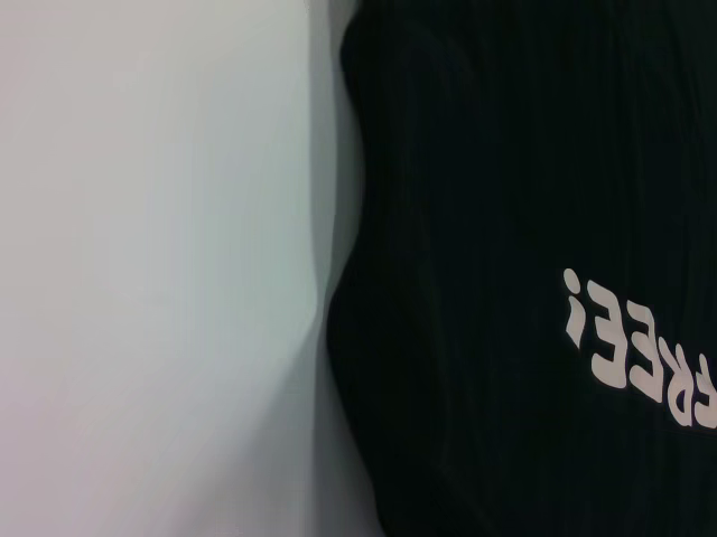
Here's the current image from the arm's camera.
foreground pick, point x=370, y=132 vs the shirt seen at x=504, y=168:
Point x=370, y=132
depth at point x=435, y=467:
22.0 cm
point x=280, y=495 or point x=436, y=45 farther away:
Point x=436, y=45
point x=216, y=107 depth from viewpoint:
21.6 cm
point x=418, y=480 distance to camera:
21.6 cm
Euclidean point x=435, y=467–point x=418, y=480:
0.7 cm
